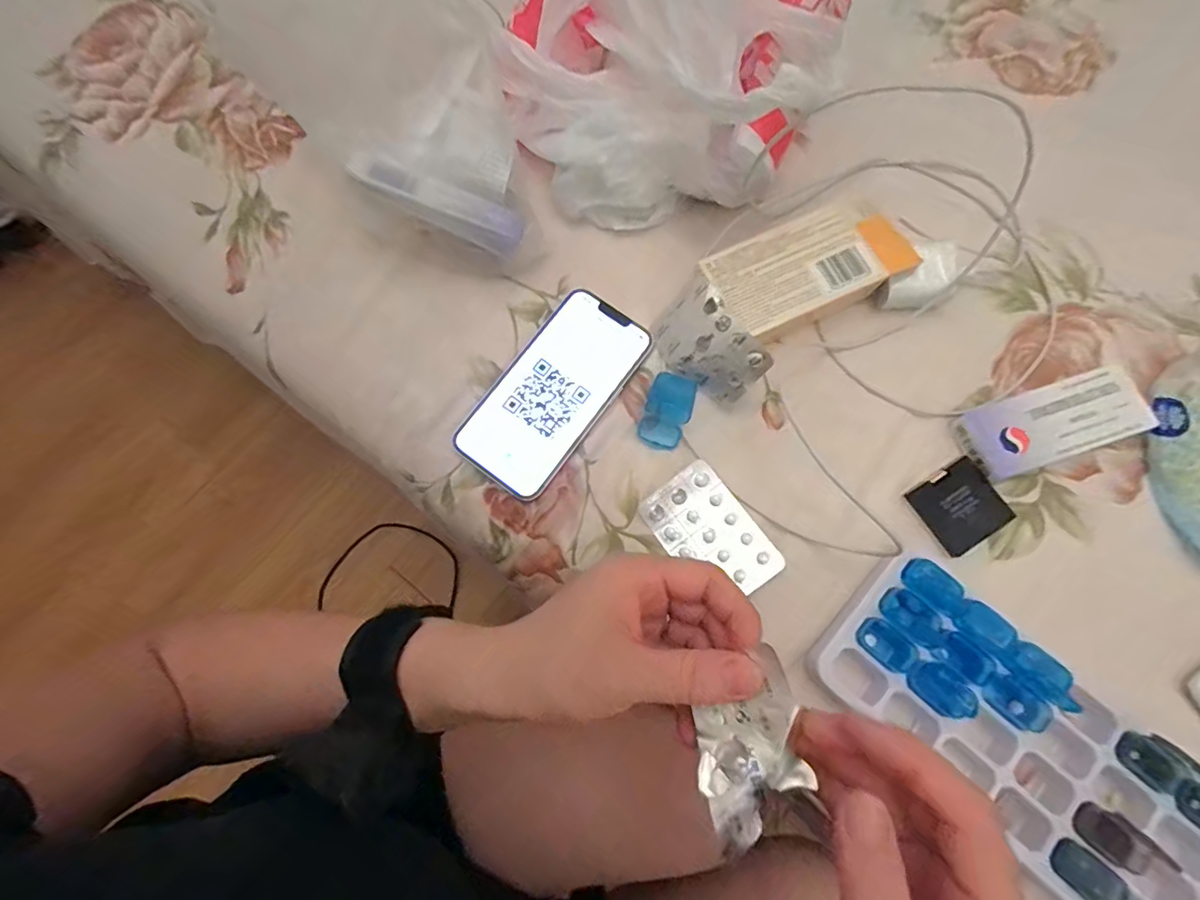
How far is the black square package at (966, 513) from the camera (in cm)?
32.4
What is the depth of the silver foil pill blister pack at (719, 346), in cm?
33.9
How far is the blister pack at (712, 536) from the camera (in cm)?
32.5
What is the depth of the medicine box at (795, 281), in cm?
35.2
